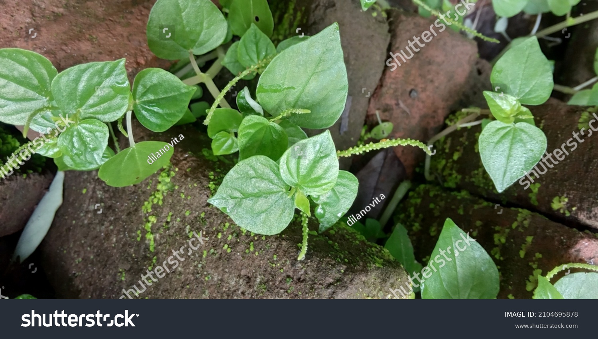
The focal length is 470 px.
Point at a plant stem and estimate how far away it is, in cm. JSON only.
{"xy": [382, 145], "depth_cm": 18.8}
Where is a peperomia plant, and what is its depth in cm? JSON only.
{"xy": [510, 115], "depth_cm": 20.9}
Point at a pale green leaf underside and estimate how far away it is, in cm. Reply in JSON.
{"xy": [136, 163], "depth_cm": 19.2}
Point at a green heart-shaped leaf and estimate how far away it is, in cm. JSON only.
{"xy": [307, 81], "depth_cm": 18.2}
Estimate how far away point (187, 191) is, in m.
0.199
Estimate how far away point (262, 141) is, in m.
0.188
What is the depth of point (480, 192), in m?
0.246
